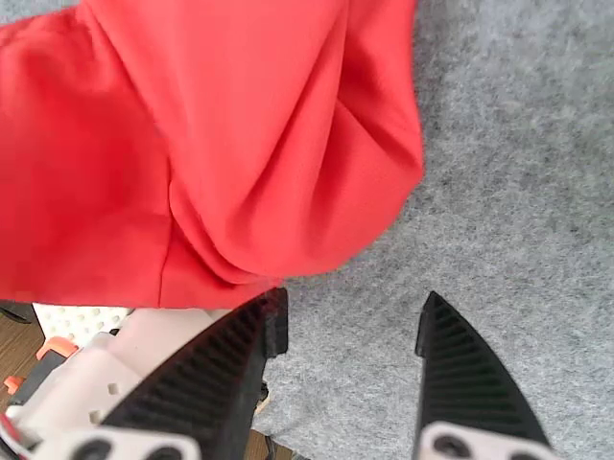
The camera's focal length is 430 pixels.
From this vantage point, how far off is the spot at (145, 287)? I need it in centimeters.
It's about 18.3 cm away.
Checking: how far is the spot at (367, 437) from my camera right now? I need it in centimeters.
About 25.9 cm.
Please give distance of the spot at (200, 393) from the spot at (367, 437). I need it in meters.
It comes to 0.201 m.
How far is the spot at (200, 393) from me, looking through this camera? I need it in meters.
I'd say 0.088 m.
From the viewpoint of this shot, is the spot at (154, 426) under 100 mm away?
yes
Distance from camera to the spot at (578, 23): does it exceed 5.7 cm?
yes
